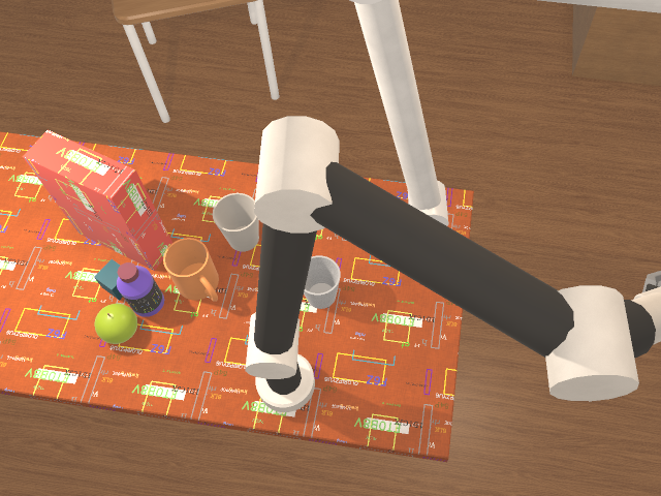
Which one is less deep in the scene, the surface at (182, 269) or the box located at (100, 198)? Format: JSON
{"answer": "box located at (100, 198)"}

is the surface at (432, 473) behind the bottle located at (139, 289) depth-wise
Format: JSON
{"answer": true}

Need to know how much deeper the surface at (623, 432) is than the surface at (120, 239). In mm, please. No need to be exact. Format: JSON
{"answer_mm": 610}

